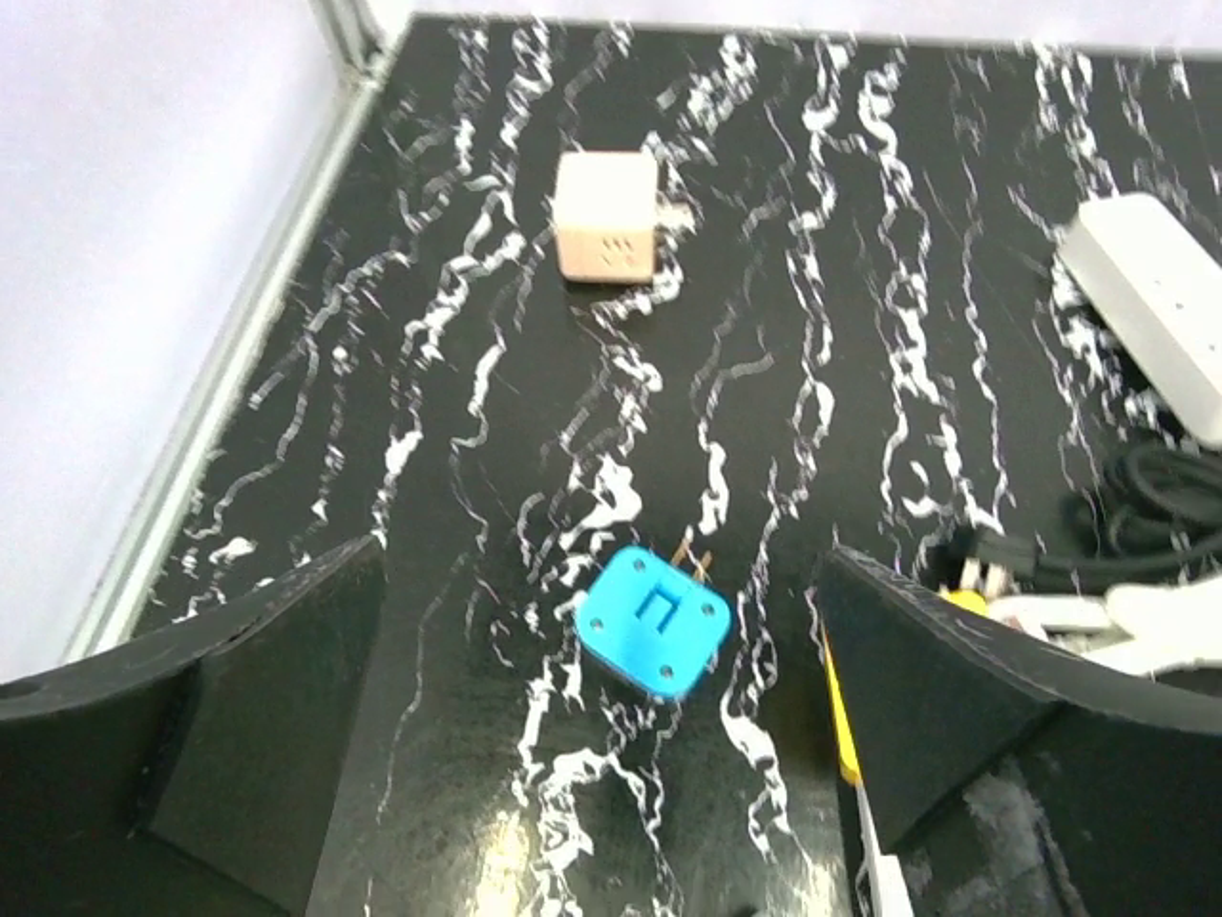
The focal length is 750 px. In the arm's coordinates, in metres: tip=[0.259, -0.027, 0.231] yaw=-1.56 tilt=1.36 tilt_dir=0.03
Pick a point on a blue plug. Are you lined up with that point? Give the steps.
Blue plug: pixel (655, 625)
Going straight down, the gripper lands at: (633, 733)
Gap right in the image: about 0.011 m
Gap up in the image: about 0.047 m
Image right, in the arm's axes = (cos(yaw), sin(yaw)) = (cos(-1.56), sin(-1.56)) = (0.011, -1.000)
Image up, in the arm's axes = (-sin(yaw), cos(yaw)) = (1.000, 0.011)
Move = gap right * image right + gap up * image up = 0.011 * (0.011, -1.000) + 0.047 * (1.000, 0.011) = (0.047, -0.010) m
Target = tip + move = (0.259, -0.027) + (0.047, -0.010) = (0.306, -0.037) m
Length of the move = sqrt(0.047^2 + (-0.010)^2) = 0.048 m
Lined up (within 0.02 m)? 0.048 >= 0.02, so no
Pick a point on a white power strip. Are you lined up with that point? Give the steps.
White power strip: pixel (1138, 266)
Going straight down, the gripper lands at: (633, 733)
Gap right in the image: about 0.283 m
Gap up in the image: about 0.241 m
Image right, in the arm's axes = (cos(yaw), sin(yaw)) = (cos(-1.56), sin(-1.56)) = (0.011, -1.000)
Image up, in the arm's axes = (-sin(yaw), cos(yaw)) = (1.000, 0.011)
Move = gap right * image right + gap up * image up = 0.283 * (0.011, -1.000) + 0.241 * (1.000, 0.011) = (0.244, -0.280) m
Target = tip + move = (0.259, -0.027) + (0.244, -0.280) = (0.503, -0.307) m
Length of the move = sqrt(0.244^2 + (-0.280)^2) = 0.371 m
Lined up (within 0.02 m)? 0.371 >= 0.02, so no
